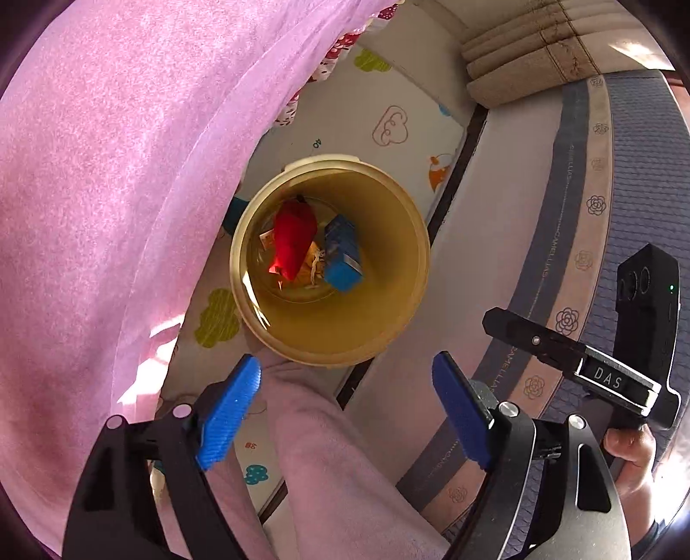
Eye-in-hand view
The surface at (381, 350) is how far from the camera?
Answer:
39.5 cm
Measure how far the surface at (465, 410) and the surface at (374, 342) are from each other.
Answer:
32.6 cm
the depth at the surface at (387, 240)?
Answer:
47.2 cm
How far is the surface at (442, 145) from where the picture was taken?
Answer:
65.9 cm
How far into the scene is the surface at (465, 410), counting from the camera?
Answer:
7.9 cm
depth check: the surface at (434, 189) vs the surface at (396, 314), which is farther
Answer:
The surface at (434, 189)
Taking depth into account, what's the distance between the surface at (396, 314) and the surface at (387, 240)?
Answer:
14.2 cm
